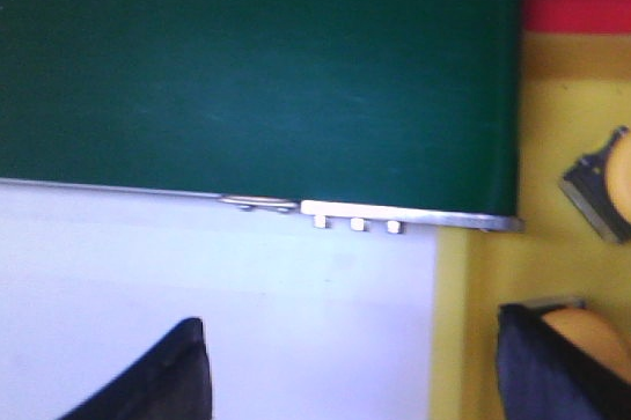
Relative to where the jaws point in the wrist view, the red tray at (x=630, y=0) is 65 mm up.
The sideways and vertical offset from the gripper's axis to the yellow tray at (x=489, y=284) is 63 mm to the right and 60 mm down.
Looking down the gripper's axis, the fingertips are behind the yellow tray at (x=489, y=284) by 141 mm.
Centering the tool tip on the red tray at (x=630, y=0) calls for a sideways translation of 112 mm to the right.
